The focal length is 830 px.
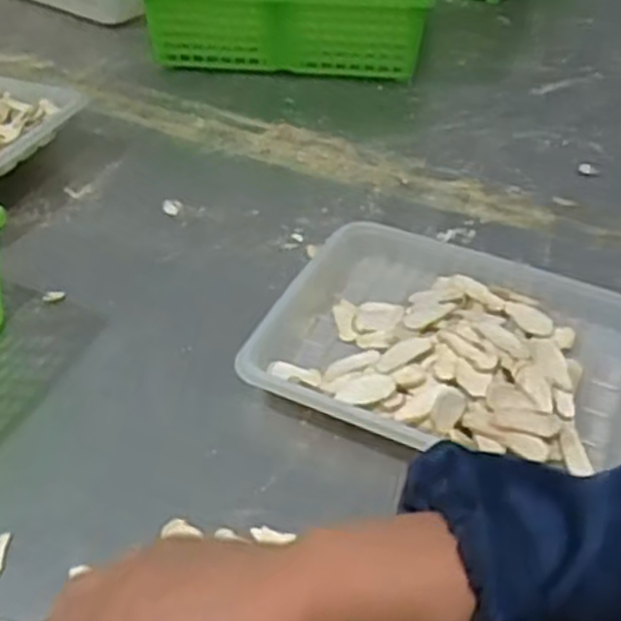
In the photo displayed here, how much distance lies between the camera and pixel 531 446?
0.535m

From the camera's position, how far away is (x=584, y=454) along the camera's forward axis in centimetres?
54.8

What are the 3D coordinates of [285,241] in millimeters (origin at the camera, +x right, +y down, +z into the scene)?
(-22, -62, 742)

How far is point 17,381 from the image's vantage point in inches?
23.99

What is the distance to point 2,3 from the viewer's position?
4.115 feet

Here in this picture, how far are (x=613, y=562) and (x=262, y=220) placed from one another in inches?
19.67

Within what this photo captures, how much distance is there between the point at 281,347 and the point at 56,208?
30.6cm

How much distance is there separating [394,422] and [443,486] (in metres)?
0.162

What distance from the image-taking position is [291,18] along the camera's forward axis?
97.1 centimetres

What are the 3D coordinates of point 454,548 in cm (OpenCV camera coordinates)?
(5.9, 9.8, 35.4)

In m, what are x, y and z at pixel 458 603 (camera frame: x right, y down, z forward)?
(0.060, 0.118, 0.347)

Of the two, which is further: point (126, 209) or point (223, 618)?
point (126, 209)

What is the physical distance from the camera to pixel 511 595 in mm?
328

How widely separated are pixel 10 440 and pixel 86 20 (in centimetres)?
79.0

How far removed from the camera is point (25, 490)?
1.736ft

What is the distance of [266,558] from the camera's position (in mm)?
358

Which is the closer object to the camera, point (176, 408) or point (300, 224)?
point (176, 408)

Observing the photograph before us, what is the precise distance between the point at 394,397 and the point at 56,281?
0.314m

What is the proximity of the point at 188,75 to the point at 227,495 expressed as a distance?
2.109 ft

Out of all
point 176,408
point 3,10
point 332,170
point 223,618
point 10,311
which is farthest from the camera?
point 3,10

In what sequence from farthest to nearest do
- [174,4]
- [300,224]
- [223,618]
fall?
[174,4] → [300,224] → [223,618]

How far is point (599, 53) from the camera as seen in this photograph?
1048 millimetres

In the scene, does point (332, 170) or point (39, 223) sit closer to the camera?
point (39, 223)
